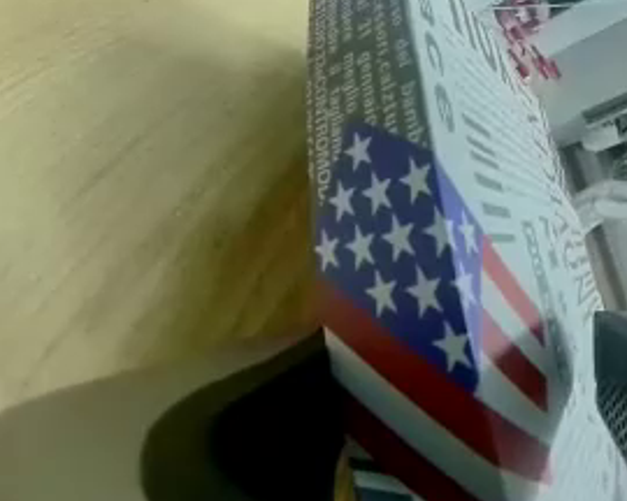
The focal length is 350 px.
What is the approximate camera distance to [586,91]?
1.392 meters

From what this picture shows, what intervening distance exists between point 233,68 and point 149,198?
72mm

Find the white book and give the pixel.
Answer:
[442, 191]

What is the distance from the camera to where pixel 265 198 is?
0.158 m

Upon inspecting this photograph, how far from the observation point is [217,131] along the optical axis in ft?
0.492

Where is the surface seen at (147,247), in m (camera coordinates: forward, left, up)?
(0.128, 0.056, 0.000)

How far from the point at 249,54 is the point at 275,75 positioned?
0.016 metres

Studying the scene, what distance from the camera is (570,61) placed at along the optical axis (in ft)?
4.675

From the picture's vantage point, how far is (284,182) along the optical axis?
0.164 meters

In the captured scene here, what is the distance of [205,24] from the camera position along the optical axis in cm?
15.2

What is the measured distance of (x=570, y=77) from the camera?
4.752ft

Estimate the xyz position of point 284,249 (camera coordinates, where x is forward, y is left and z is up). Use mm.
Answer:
(158, 12, 0)

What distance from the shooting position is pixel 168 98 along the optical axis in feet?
0.458

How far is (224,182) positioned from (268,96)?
0.165ft
